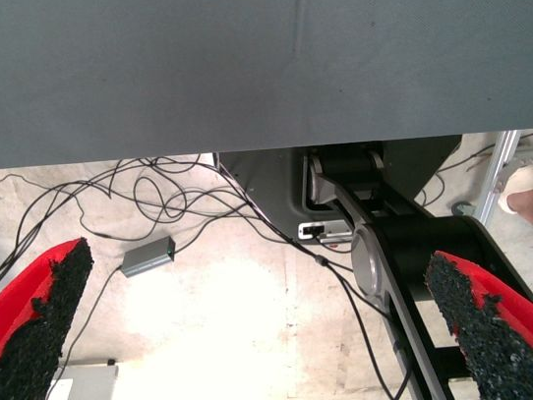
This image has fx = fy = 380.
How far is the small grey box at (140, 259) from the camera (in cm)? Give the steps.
Physical size ≈ 21.5 cm
Edge pixels: (121, 266), (174, 247)
Apparent size = √((174 − 121)² + (266 − 247)²) = 56 px
Depth = focal length × physical size / apparent size = 380 × 21.5 / 56 = 145.9 cm
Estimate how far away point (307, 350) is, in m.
1.929
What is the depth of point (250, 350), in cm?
191.6
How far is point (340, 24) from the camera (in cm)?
23.4
